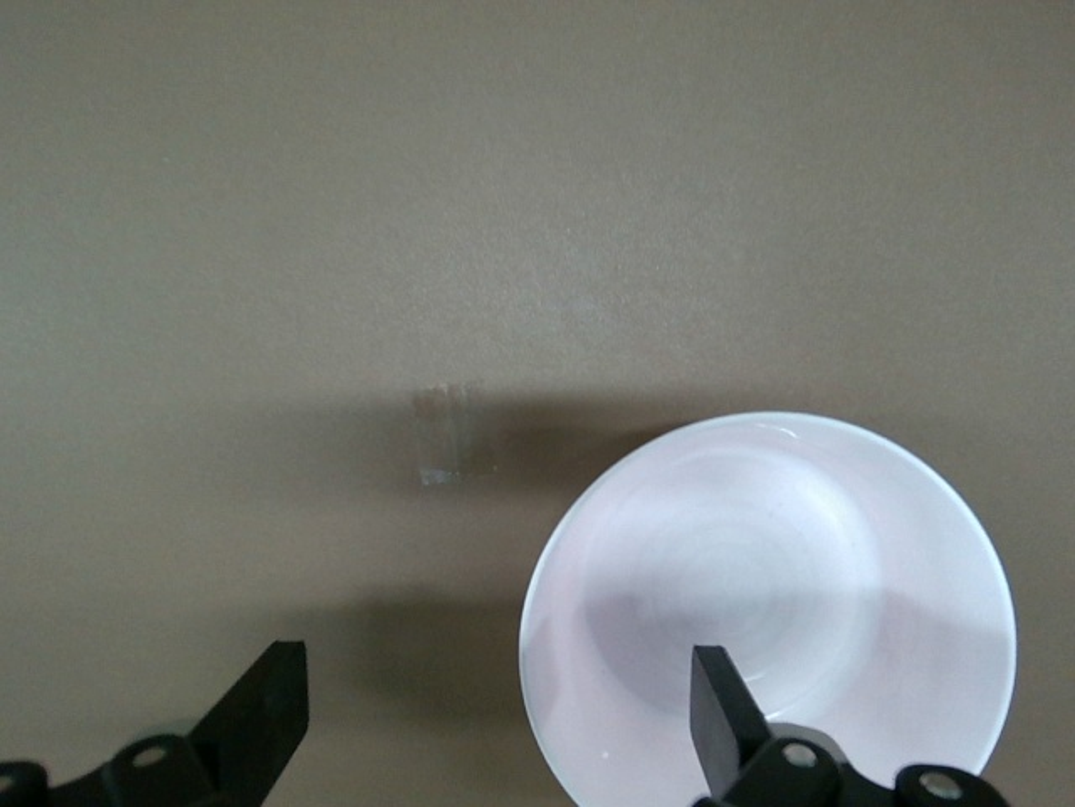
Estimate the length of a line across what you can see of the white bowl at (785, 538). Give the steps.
Actual size ~ 11.7 cm
Edges: (522, 627), (1005, 582)
Apparent size = sqrt((1005 - 522)**2 + (627 - 582)**2) = 485 px
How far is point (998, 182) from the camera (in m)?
0.189
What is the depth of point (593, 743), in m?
0.180
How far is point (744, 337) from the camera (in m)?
0.194
